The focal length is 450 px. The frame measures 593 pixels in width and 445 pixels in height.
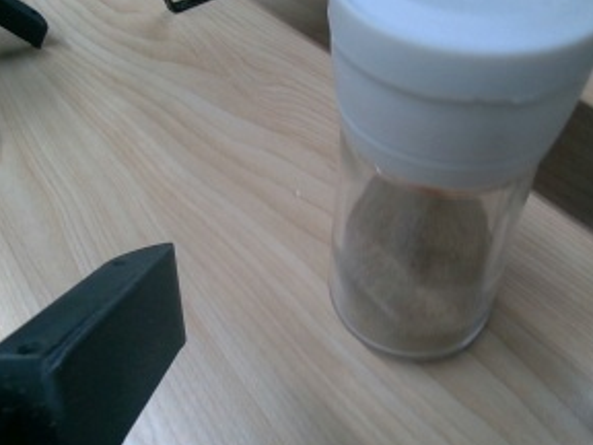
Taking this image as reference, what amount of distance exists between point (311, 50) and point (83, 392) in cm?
27.0

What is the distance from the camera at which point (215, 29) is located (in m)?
0.313

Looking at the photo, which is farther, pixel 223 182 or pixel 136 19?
pixel 136 19

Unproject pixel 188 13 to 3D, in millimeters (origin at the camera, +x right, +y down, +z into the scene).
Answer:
(-75, -148, 328)

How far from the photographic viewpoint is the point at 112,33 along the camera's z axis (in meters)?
0.318

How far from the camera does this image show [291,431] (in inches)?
6.35

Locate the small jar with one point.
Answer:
(443, 174)

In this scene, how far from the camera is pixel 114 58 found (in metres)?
0.300

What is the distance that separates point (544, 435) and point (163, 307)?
0.470 ft

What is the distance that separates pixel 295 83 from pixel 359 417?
0.195m

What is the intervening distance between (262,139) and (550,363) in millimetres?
175

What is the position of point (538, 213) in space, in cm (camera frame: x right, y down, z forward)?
(11.8, -0.5, 20.6)

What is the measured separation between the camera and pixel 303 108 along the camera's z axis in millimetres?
262

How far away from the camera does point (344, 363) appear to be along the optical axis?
174mm

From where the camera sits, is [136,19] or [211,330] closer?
[211,330]

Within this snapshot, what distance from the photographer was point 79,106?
274 mm

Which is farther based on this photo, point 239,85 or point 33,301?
point 239,85

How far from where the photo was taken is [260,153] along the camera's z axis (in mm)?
241
